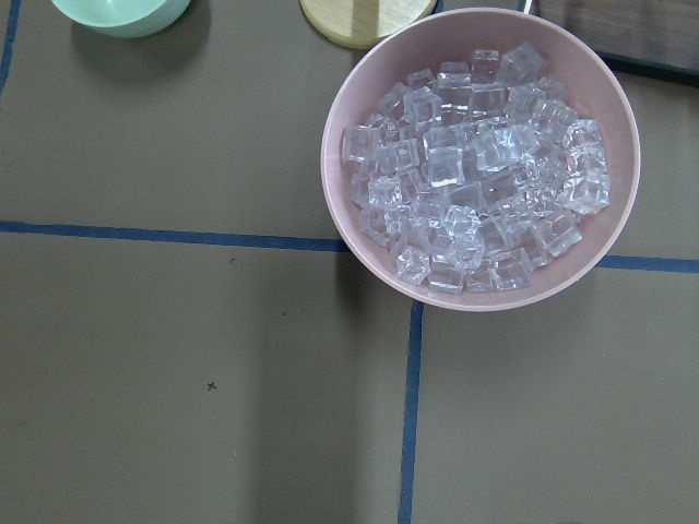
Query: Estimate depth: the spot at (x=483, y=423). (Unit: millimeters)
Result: approx. 400 mm
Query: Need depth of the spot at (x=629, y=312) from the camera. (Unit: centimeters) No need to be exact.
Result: approx. 40 cm
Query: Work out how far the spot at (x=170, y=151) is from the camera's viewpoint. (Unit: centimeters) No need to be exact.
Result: approx. 45 cm
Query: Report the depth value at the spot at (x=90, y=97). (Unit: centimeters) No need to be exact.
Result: approx. 47 cm
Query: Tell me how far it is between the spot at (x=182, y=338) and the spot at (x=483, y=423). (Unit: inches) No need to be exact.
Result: approx. 10 in
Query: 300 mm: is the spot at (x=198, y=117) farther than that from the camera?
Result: yes
